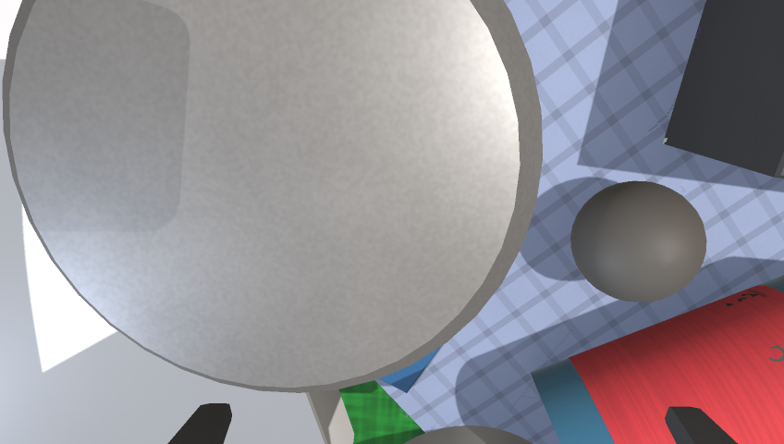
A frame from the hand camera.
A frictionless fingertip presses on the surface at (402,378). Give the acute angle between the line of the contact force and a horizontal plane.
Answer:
About 90 deg
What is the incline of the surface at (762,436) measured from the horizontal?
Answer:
About 18 deg
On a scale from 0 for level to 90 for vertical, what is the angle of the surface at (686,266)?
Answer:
About 22 deg
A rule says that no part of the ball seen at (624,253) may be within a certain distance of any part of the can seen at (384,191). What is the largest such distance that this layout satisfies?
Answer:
About 0.047 meters
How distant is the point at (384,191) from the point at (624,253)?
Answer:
About 0.107 meters
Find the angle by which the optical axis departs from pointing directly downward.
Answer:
About 18 deg
